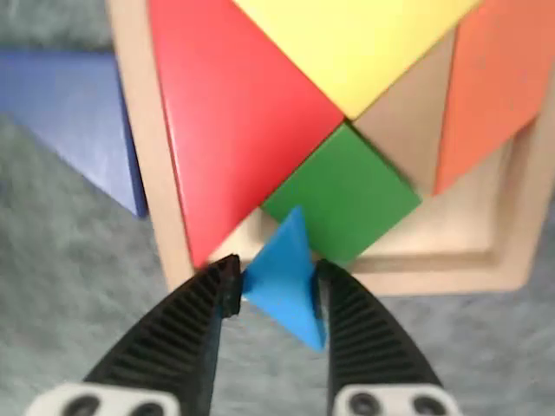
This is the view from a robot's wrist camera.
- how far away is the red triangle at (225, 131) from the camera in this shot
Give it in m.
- About 0.118 m from the camera.
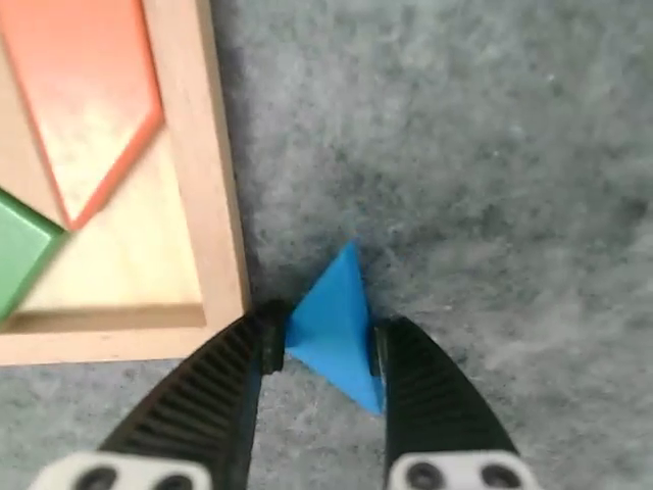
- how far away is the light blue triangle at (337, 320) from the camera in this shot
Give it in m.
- About 0.113 m from the camera.
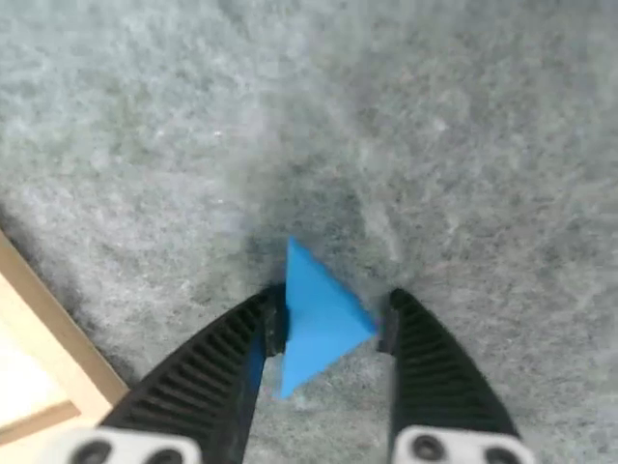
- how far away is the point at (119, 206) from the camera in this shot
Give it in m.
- About 0.114 m from the camera.
